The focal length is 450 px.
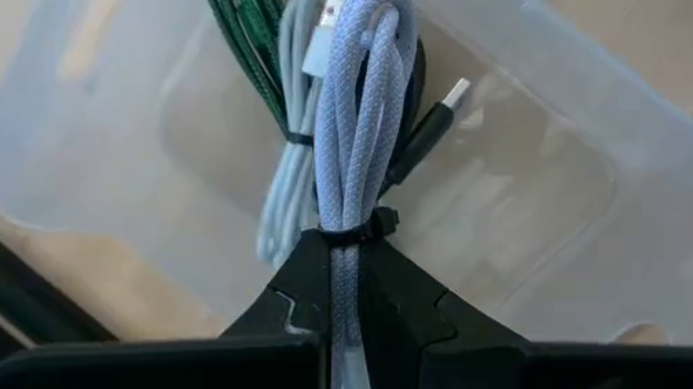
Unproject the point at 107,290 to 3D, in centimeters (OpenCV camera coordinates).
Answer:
(-13.4, 5.4, 24.1)

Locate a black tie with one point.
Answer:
(348, 237)

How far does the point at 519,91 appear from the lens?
0.583 ft

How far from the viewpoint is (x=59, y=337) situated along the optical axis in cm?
24.2

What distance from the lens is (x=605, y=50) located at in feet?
0.556

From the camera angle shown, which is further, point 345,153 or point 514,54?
point 514,54

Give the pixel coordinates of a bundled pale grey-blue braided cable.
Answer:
(362, 80)

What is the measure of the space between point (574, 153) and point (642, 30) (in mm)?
49

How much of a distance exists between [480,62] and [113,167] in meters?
0.179

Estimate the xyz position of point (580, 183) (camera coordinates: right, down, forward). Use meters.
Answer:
(0.094, -0.005, 0.185)

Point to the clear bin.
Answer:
(532, 190)

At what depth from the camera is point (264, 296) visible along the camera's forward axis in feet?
0.238

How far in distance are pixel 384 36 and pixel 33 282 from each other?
25.0 cm

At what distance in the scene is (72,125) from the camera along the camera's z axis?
21.4cm

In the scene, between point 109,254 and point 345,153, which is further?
point 109,254

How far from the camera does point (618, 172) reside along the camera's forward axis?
0.595ft

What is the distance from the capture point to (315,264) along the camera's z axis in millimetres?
85

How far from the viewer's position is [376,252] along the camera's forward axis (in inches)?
3.66

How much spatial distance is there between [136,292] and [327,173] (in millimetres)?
187

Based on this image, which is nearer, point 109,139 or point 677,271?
point 677,271
